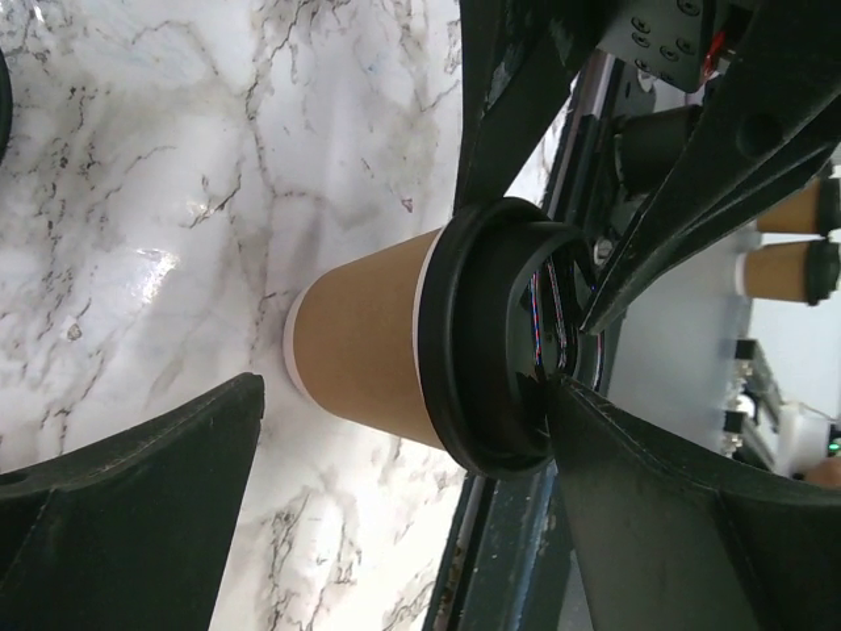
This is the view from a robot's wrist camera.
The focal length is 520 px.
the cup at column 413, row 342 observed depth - 5.5 inches
